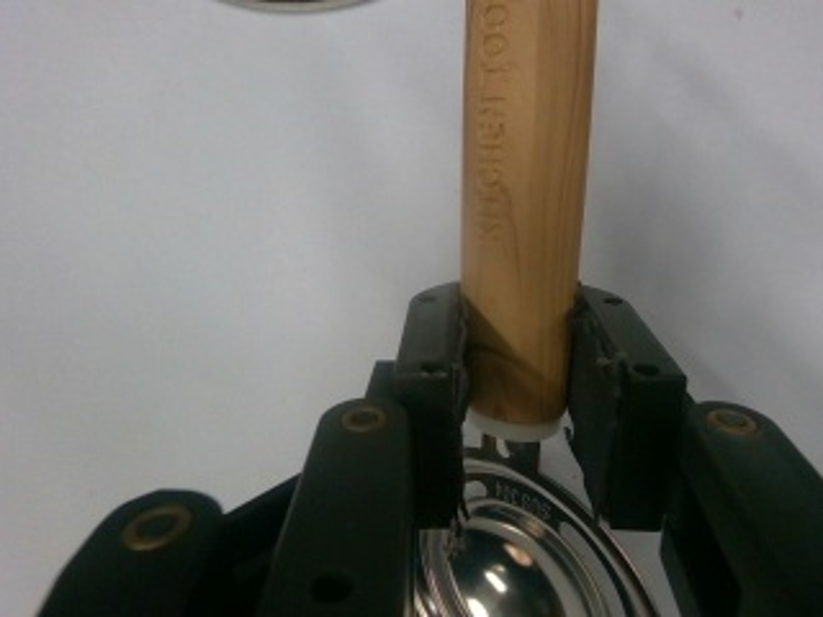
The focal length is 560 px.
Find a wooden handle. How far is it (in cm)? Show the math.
Location: (531, 34)
Endpoints: (464, 209), (582, 214)
Span in the image = sqrt((582 - 464)**2 + (214 - 209)**2) = 118 px
Actual span ~ 1.9 cm
Depth = focal length * actual span / span in the image = 560 * 1.9 / 118 = 9.0 cm
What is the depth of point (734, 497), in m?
0.059
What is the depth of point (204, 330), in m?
0.170
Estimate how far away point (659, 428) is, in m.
0.075
